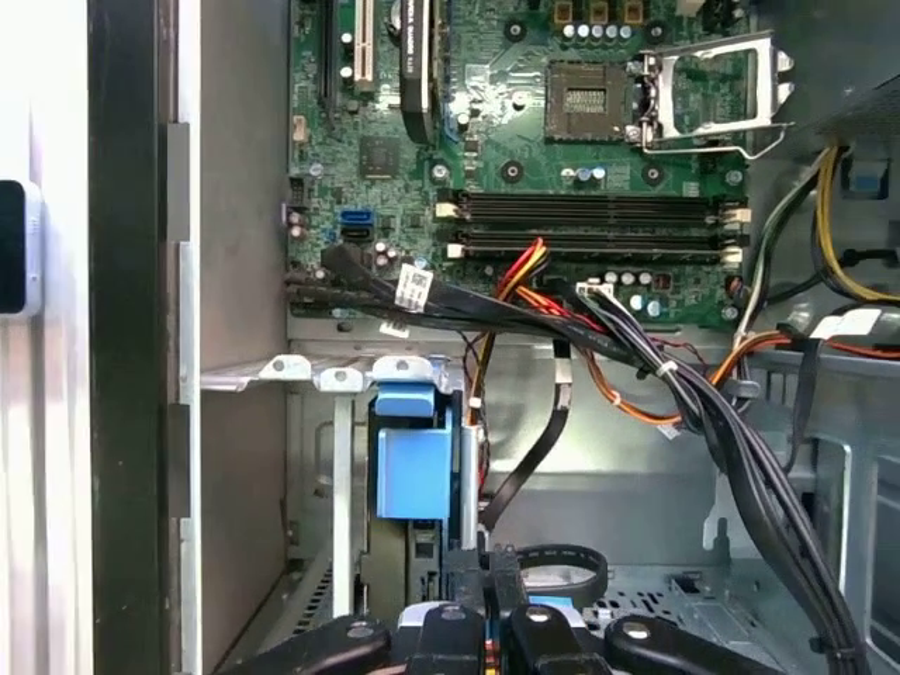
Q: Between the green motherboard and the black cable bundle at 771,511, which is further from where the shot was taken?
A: green motherboard
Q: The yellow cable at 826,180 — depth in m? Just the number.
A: 0.277
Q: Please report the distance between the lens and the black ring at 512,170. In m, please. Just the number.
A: 0.297
